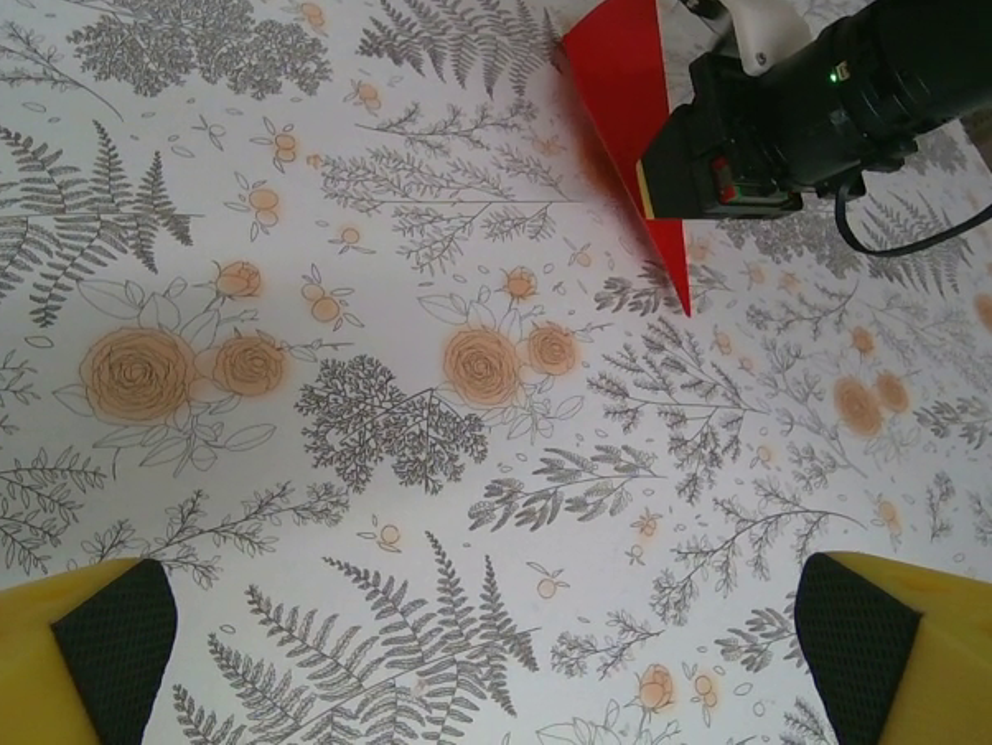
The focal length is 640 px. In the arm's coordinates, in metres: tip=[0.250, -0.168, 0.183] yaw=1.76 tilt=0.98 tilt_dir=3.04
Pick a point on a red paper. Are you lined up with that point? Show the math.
Red paper: at (613, 48)
Where the gripper would land, going straight down: (295, 640)
Error right in the image: about 0.141 m
Error up in the image: about 0.322 m
Image right, in the arm's axes = (cos(yaw), sin(yaw)) = (cos(1.76), sin(1.76)) = (-0.188, 0.982)
Image up, in the arm's axes = (-sin(yaw), cos(yaw)) = (-0.982, -0.188)
Move = error right * image right + error up * image up = 0.141 * (-0.188, 0.982) + 0.322 * (-0.982, -0.188) = (-0.343, 0.078) m
Target = tip + move = (0.250, -0.168) + (-0.343, 0.078) = (-0.093, -0.090) m
Length of the move = sqrt((-0.343)^2 + 0.078^2) = 0.352 m
Lined up (within 0.02 m)? 0.352 >= 0.02, so no
